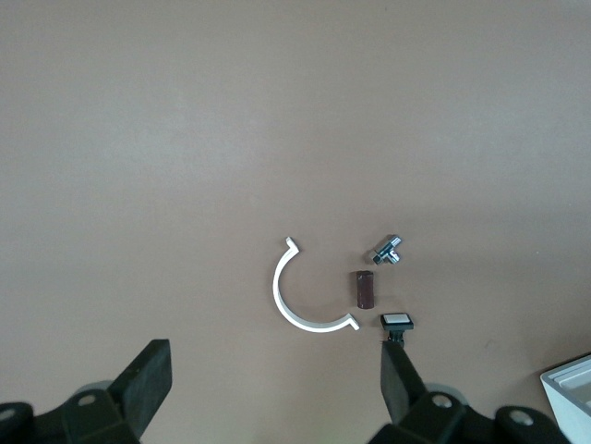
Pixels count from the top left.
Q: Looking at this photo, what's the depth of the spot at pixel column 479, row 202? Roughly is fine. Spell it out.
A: twenty-four inches
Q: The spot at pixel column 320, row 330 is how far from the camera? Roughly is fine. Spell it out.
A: twenty-five inches
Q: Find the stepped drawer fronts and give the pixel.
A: not in this picture
